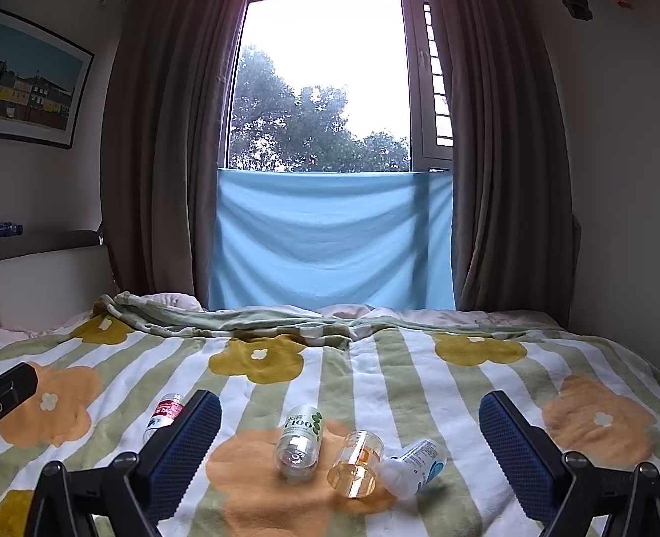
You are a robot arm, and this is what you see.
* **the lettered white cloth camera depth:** not in view
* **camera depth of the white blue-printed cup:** 30.4 cm
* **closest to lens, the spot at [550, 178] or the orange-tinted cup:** the orange-tinted cup
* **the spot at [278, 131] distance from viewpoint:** 132.1 cm
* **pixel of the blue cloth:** [332, 240]
